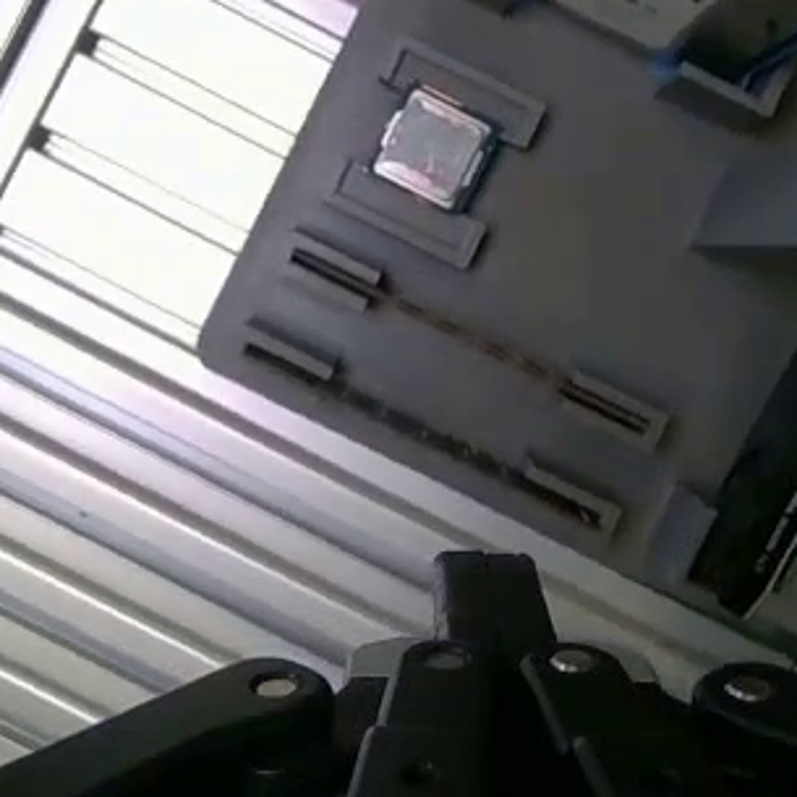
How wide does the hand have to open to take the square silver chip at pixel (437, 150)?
~3.6 cm
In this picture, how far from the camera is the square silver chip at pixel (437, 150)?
~35.8 cm
